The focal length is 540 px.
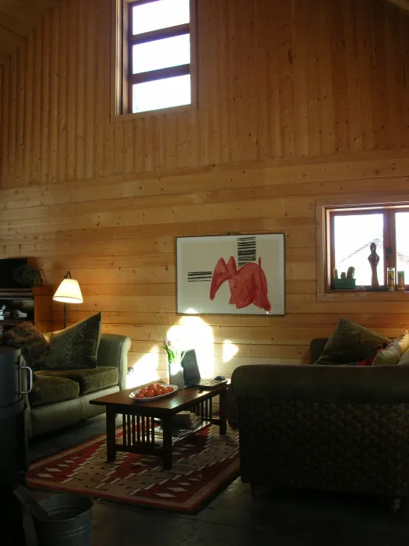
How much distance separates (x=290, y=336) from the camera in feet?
16.8

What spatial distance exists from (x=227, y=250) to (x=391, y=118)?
6.40 feet

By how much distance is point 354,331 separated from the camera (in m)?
4.44

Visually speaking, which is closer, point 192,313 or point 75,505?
point 75,505

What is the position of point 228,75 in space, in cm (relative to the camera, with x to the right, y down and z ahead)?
(25, -202, 548)

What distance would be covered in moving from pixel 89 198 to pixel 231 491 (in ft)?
12.8

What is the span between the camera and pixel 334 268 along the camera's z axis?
5.15 m

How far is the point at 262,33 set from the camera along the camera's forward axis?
17.5ft

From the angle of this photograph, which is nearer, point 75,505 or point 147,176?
point 75,505

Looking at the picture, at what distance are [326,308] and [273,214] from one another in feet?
3.43

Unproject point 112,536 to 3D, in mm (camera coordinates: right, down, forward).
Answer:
(-449, 1285, 2615)

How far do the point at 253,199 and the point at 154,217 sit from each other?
1.12 m

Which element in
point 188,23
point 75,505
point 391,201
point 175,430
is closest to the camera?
point 75,505

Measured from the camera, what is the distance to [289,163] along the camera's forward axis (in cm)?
520

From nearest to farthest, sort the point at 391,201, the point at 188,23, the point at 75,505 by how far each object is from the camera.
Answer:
1. the point at 75,505
2. the point at 391,201
3. the point at 188,23

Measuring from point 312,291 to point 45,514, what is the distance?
3383 mm

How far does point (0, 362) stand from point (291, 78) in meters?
4.00

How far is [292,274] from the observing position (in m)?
5.14

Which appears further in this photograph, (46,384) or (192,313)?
(192,313)

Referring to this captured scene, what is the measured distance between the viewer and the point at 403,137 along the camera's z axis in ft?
15.8

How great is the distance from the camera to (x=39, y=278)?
20.2ft

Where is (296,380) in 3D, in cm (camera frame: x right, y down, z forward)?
(49, 57, 286)

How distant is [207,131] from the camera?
5.55 metres
